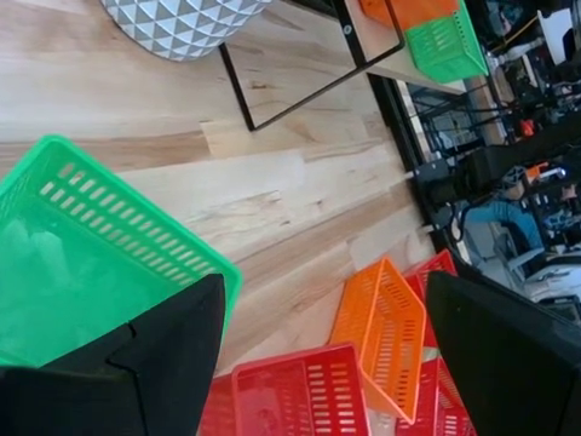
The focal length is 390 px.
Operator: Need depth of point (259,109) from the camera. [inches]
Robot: 18 inches.
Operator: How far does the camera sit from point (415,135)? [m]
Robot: 0.81 meters.
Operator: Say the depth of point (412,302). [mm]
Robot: 505 millimeters.
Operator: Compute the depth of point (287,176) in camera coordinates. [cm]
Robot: 46 centimeters.
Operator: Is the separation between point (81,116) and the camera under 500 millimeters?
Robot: Yes.
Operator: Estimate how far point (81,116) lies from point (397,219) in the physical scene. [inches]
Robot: 20 inches.
